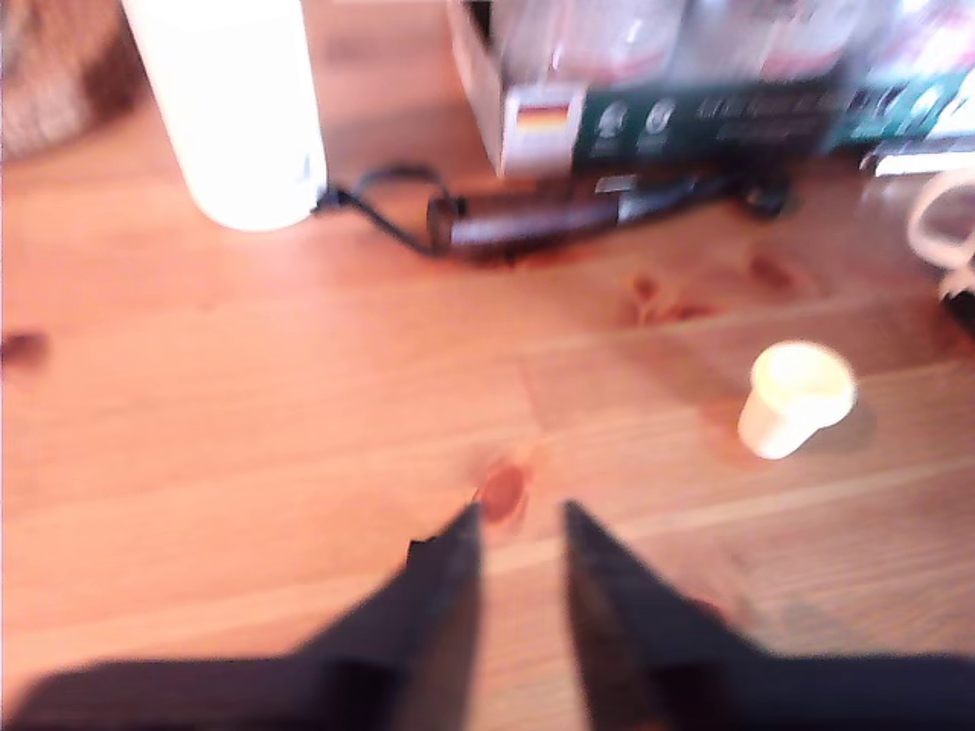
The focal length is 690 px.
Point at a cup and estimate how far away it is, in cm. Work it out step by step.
Position in the image: (803, 384)
Edge pixels: (738, 428), (843, 358)
Apparent size = √((843 − 738)² + (428 − 358)²) = 126 px
Physical size ≈ 4.9 cm
Distance = focal length × physical size ÷ apparent size = 690 × 4.9 ÷ 126 = 26.8 cm
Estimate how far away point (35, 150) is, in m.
0.388
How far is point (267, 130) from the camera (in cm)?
32.5
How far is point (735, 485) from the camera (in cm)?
28.9
